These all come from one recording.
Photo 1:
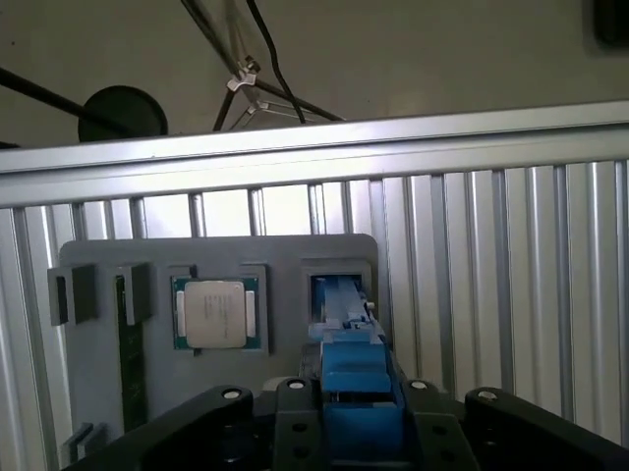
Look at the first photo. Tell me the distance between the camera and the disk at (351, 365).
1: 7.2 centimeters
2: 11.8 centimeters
2
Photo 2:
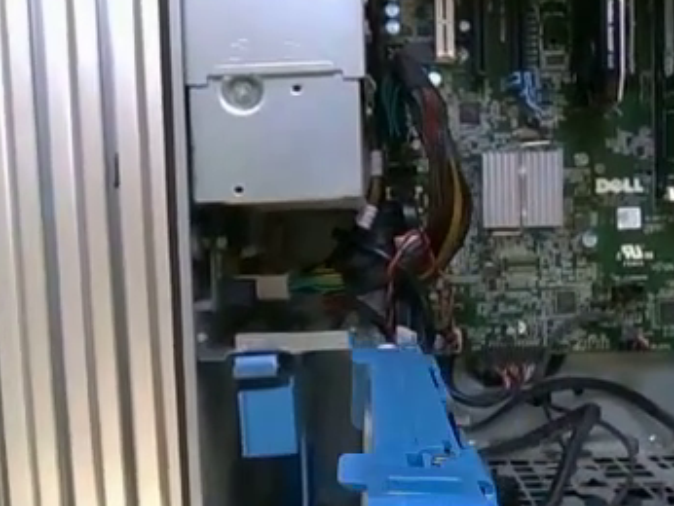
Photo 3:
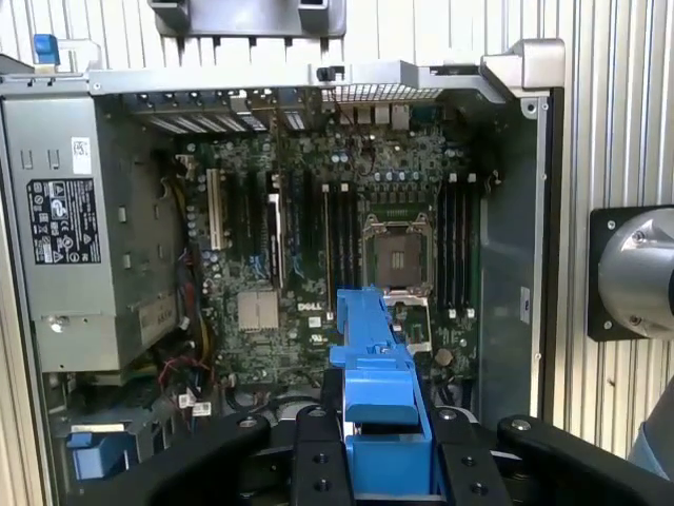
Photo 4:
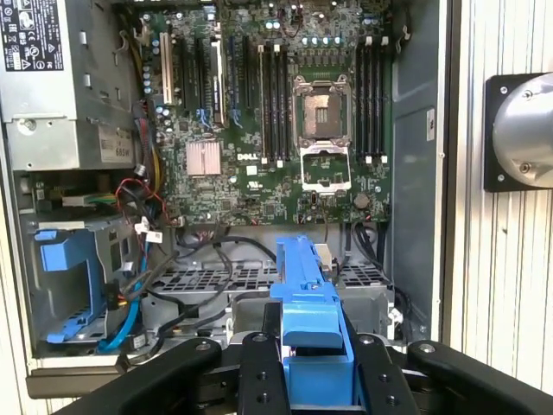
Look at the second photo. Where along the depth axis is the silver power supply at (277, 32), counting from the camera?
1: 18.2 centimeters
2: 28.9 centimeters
2
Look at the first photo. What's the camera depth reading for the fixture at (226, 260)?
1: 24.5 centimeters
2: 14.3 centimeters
1
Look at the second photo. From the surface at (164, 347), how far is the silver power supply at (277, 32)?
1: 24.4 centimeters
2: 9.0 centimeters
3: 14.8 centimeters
1
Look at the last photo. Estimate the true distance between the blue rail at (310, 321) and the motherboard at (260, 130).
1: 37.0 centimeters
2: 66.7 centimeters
1
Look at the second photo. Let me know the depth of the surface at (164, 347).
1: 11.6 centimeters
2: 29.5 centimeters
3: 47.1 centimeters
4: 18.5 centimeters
3
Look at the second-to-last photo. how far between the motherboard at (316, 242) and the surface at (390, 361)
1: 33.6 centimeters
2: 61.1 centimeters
1
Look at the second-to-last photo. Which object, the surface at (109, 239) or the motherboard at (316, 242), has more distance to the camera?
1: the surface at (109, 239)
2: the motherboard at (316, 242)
2
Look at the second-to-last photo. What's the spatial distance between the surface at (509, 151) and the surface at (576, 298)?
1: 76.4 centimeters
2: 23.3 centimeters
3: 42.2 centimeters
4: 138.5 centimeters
2
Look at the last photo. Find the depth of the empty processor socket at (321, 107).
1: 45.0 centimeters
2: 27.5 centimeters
1
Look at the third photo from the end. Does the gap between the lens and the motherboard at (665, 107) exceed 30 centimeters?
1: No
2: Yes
2
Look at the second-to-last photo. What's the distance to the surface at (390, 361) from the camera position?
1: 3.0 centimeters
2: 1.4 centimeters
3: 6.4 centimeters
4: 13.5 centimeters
4
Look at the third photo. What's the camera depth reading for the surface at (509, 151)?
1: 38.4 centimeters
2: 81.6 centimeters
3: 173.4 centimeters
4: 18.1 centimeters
1
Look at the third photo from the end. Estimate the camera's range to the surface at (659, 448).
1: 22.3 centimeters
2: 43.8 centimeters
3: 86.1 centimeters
2
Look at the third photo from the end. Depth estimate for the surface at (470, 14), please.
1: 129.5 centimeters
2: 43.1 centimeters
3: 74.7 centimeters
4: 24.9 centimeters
2
